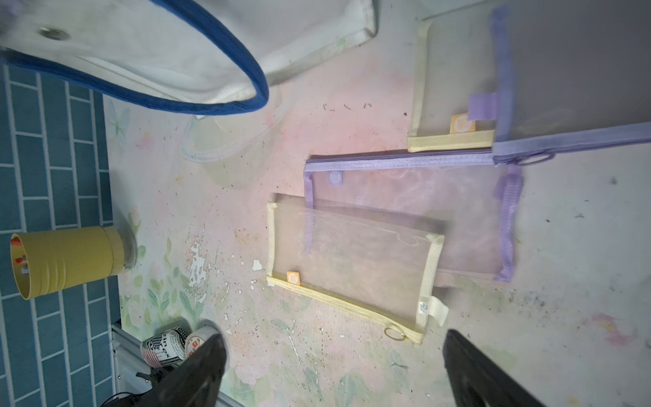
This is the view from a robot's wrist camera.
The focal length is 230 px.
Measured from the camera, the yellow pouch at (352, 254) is 29 cm away.
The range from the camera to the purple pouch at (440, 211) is 24 cm.
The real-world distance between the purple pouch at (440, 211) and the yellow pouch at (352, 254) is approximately 11 cm.
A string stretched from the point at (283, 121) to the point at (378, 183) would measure 16 cm.
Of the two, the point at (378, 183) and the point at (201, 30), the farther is the point at (378, 183).
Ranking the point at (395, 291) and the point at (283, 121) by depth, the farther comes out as the point at (283, 121).
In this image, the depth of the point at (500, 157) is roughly 20 cm.
